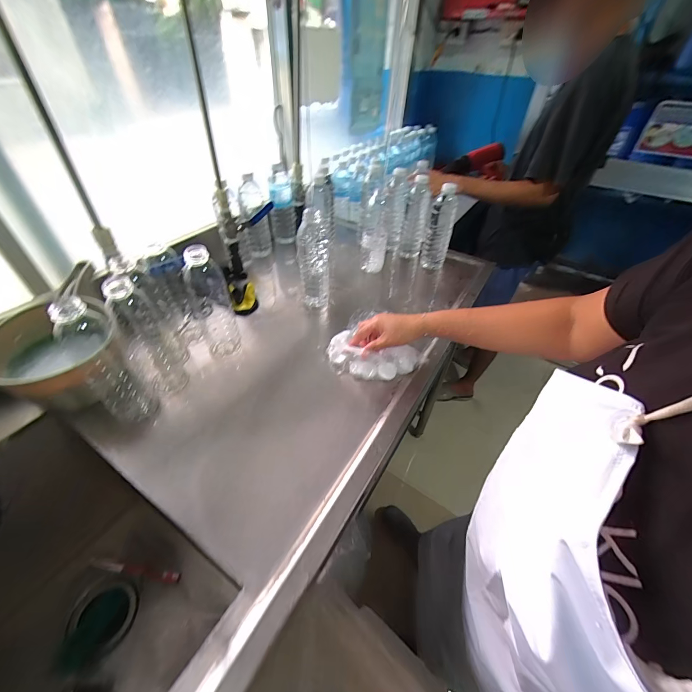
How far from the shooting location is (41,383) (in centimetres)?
43.6

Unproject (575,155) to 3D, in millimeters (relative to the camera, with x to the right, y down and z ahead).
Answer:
(595, -493, 829)

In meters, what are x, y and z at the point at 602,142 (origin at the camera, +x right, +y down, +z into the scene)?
(0.681, -0.539, 0.850)

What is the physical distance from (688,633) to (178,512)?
0.465m

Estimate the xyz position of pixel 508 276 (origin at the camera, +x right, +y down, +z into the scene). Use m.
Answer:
(0.576, -0.245, 1.132)

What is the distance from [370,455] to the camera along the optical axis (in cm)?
47.3

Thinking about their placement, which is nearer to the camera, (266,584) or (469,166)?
(266,584)

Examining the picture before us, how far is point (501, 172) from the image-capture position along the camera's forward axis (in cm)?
121.9

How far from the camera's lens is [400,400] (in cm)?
54.4

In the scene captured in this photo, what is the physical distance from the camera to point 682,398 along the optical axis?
18.2cm

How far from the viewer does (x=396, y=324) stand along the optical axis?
1.751ft

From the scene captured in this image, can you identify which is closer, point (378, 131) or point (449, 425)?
point (378, 131)

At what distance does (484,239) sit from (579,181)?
0.954 ft

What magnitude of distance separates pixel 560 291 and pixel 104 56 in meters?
2.772

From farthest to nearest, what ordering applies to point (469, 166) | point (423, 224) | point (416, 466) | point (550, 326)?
1. point (416, 466)
2. point (469, 166)
3. point (423, 224)
4. point (550, 326)

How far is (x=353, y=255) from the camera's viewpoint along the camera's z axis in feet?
3.012

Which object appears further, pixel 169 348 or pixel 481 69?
pixel 481 69

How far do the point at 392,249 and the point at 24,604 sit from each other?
3.724ft

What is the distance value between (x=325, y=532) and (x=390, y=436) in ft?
0.541

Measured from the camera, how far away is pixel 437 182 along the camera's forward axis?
100.1 cm

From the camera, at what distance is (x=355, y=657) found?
1.345 ft

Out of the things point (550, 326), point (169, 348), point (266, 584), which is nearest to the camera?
point (266, 584)

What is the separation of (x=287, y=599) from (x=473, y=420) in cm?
145.4
